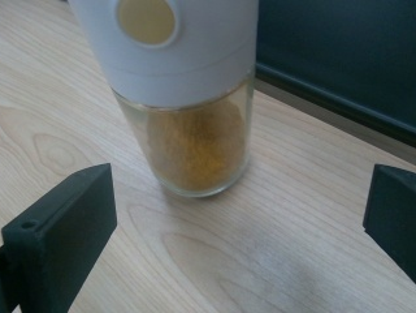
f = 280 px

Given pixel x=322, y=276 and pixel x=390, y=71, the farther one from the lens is pixel x=390, y=71.
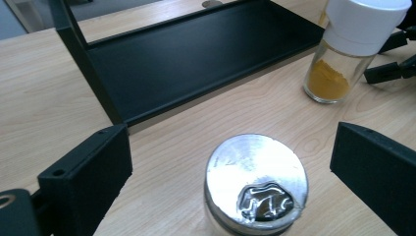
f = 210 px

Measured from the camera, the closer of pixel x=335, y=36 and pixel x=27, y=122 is pixel x=335, y=36.
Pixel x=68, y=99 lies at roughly 24.7 centimeters from the camera.
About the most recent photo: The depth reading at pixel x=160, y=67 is 27.8 centimeters.
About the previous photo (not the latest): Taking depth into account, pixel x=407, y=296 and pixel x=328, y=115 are 8.8 centimeters apart.
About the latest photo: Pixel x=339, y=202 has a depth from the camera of 16.9 centimeters.
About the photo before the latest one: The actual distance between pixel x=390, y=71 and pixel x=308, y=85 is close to 5.2 centimeters.
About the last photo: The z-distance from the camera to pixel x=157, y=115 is 22.7 centimeters.
